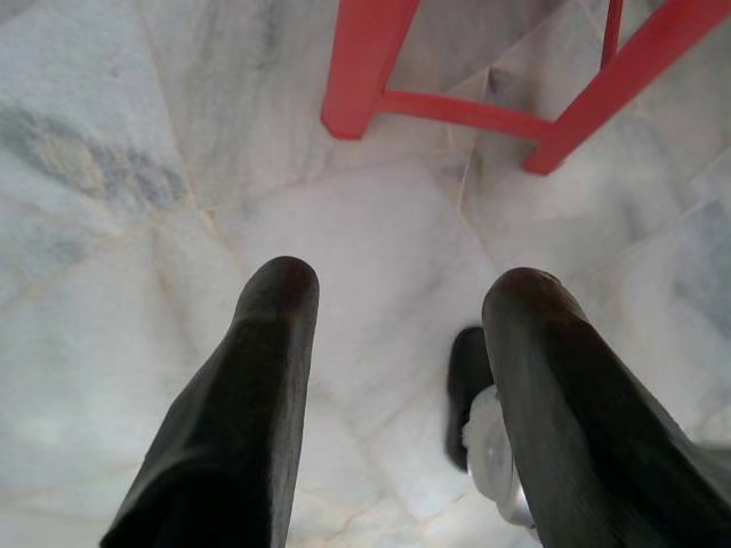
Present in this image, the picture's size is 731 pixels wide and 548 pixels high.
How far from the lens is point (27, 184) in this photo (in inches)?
24.83

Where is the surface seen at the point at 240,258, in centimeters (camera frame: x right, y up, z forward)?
(-17.4, 2.5, 64.4)

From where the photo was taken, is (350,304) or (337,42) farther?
(350,304)

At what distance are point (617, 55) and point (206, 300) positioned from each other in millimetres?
545

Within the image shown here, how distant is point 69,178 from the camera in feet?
2.078

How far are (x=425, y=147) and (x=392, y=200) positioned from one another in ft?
0.291

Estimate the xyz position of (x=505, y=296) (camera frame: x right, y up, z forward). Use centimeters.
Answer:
(2.8, -0.4, 9.6)

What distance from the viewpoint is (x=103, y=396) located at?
634mm

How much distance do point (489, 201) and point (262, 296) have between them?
62.1cm

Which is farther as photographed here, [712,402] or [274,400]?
[712,402]

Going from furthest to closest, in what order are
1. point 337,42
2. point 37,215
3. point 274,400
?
point 37,215 → point 337,42 → point 274,400

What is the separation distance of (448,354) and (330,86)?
1.257 ft

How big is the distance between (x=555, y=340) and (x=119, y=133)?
0.704 m

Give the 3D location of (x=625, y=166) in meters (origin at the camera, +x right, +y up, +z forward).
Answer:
(0.377, 0.162, 0.683)

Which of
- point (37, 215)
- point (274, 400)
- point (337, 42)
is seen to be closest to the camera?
point (274, 400)

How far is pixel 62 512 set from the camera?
2.070 feet

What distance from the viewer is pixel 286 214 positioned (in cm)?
64.7

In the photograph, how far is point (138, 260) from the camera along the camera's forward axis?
636 mm

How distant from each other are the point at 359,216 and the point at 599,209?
1.144 feet

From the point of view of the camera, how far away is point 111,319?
0.635 meters

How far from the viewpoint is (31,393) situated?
63.0 centimetres

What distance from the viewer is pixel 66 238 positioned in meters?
0.632

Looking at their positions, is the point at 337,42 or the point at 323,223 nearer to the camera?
the point at 337,42
